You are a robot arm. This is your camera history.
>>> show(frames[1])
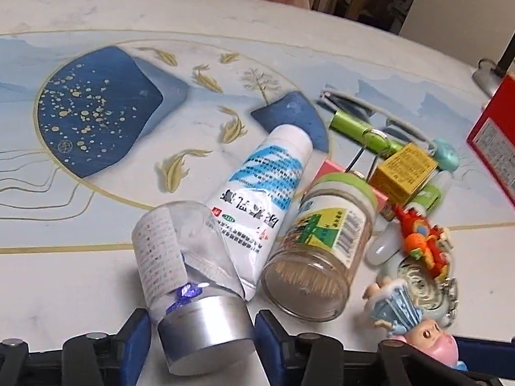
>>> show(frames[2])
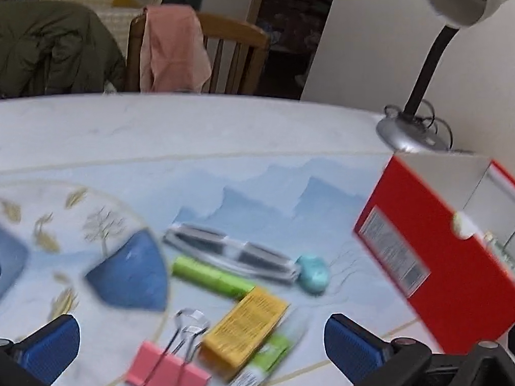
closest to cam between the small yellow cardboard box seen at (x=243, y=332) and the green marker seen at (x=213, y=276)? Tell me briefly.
That's the small yellow cardboard box.
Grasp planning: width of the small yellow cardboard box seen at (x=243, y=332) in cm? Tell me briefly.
About 3.3 cm across.
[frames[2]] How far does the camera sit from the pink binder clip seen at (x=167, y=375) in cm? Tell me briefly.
Maybe 23.8 cm.
